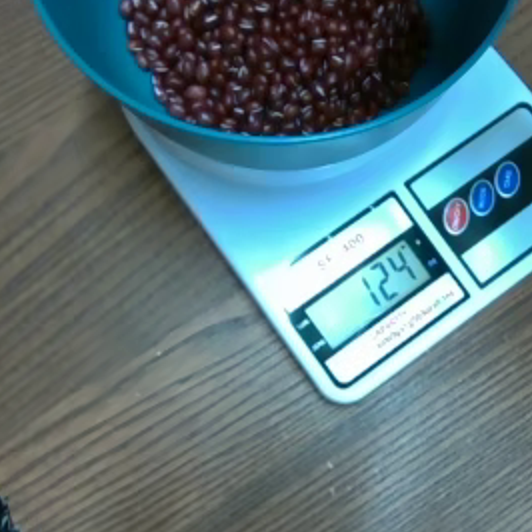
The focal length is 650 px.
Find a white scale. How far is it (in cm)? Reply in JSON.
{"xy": [377, 243], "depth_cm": 27.3}
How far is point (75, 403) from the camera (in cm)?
27.6
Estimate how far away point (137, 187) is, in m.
0.297
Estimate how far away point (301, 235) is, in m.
0.272
